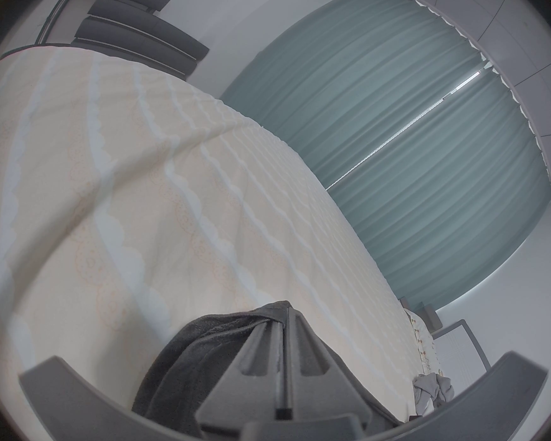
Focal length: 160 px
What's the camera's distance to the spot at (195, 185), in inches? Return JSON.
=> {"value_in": 6.1}
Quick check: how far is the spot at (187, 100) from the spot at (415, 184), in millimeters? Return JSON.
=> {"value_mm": 1532}
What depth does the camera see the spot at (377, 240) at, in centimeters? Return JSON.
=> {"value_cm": 125.9}
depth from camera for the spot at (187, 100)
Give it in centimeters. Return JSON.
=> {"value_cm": 24.9}
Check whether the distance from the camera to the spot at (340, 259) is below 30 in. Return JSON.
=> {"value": true}
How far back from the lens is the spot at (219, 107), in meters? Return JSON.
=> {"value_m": 0.366}
